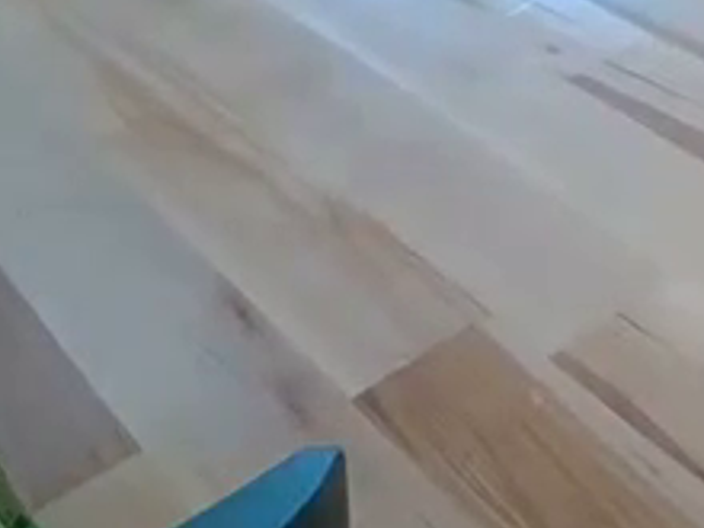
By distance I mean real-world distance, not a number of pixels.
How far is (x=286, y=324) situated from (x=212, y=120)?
0.333 feet

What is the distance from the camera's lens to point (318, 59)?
37.4 cm

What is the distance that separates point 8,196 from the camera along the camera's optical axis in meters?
0.329

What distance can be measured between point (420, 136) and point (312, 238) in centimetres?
5.7

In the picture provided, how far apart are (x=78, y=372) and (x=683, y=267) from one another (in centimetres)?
15.7

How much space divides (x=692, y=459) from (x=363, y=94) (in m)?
0.177

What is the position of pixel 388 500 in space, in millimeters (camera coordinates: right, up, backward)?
(9, -52, -228)

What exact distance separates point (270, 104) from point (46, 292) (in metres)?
0.101

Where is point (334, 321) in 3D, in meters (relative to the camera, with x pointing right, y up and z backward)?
(-0.003, -0.015, -0.272)

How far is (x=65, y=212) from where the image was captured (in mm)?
319

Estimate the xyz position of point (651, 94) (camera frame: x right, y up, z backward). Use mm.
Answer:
(99, 56, -336)

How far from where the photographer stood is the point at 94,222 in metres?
0.315

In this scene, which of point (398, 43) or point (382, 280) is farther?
point (398, 43)

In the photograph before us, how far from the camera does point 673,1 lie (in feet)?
1.250

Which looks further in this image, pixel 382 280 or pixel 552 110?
pixel 552 110

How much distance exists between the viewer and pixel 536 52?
362 millimetres

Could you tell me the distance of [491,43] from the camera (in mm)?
371

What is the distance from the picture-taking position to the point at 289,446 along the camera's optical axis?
24.3 centimetres

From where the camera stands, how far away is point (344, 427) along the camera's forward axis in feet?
0.805

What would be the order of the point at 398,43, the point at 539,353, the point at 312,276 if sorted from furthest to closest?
the point at 398,43 > the point at 312,276 > the point at 539,353

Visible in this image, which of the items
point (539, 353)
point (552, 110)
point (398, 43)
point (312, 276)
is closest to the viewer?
point (539, 353)

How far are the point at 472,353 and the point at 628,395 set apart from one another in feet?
0.132
